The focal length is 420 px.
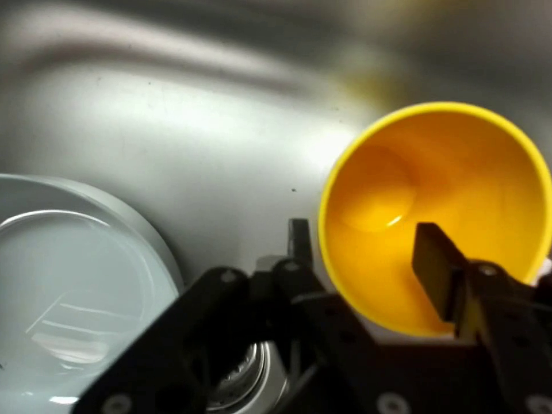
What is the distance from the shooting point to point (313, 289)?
0.112 metres

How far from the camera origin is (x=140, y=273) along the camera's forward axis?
27.4cm

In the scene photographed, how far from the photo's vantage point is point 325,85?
26.2cm

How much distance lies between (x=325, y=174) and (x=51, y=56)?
18.4cm

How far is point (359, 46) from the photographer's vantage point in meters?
0.255

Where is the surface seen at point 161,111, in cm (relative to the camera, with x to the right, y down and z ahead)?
(-7.1, -5.9, 26.4)

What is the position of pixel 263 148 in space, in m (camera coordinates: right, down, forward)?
(-0.008, -0.037, 0.269)

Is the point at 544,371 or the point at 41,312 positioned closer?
the point at 544,371

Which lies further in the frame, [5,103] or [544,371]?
[5,103]

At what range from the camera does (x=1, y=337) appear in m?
0.275

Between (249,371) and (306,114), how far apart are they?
0.182m

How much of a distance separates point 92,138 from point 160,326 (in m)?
0.201

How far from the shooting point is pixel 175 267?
10.29 inches

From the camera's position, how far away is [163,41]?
0.257 metres

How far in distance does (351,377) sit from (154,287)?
0.722 feet

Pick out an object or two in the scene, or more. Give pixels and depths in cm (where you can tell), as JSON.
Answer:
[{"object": "mug", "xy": [395, 172]}, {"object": "bowl", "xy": [50, 269], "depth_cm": 27.4}]

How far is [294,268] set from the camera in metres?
0.124

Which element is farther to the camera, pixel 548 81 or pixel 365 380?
pixel 548 81
